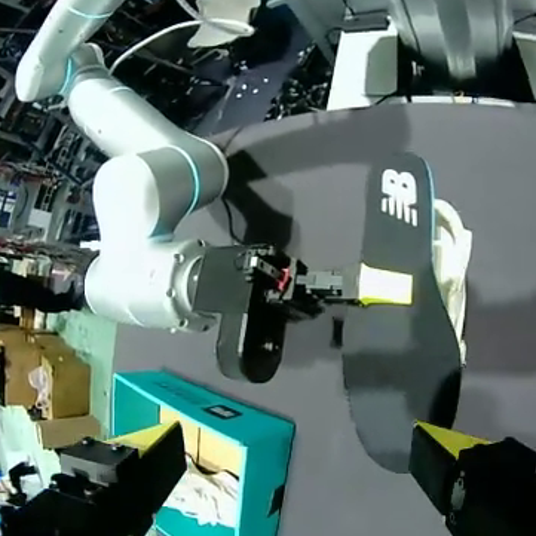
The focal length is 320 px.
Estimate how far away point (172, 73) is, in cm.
159.7
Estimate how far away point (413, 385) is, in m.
0.207
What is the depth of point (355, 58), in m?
0.775
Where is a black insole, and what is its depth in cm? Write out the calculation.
Location: (400, 349)
Opposite edges: (348, 313), (446, 313)
Size in pixels = 446 - 348 = 98 px
Actual size ≈ 7.3 cm
Distance = focal length × actual size / size in pixels = 320 × 7.3 / 98 = 23.8 cm
